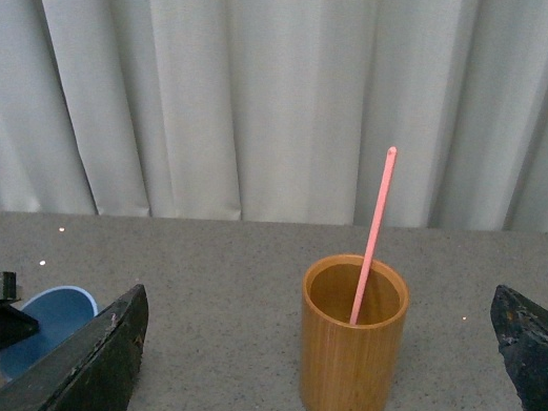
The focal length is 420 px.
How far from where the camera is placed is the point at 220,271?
0.539m

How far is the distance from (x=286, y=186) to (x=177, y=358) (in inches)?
11.26

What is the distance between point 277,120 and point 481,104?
28.3 cm

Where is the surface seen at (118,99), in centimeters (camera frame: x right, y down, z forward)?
(-20.6, -14.0, 55.1)

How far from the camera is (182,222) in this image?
634mm

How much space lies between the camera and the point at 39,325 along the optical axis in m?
0.353

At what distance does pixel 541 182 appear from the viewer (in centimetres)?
63.1

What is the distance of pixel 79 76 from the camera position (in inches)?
20.37

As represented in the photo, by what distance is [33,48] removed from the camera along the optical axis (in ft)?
1.715

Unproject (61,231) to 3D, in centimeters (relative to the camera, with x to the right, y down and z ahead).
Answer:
(-31.3, 3.9, 61.6)

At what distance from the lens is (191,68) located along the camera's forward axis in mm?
511

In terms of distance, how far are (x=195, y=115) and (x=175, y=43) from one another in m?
0.091

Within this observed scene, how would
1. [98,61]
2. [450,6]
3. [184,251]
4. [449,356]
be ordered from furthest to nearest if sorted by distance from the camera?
[184,251], [98,61], [450,6], [449,356]

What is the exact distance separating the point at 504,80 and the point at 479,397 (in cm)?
38.9

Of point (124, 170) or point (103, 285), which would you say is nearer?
point (103, 285)

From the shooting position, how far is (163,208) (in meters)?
0.651

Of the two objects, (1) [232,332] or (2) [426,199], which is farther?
(2) [426,199]

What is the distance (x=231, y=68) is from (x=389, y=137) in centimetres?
23.6

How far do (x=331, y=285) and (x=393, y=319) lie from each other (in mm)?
74

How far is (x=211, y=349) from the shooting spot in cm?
43.5

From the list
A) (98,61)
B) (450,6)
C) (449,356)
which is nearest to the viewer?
(449,356)

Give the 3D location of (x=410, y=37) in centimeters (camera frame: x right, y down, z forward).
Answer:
(17.0, -20.9, 51.4)

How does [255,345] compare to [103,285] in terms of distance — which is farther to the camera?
[103,285]
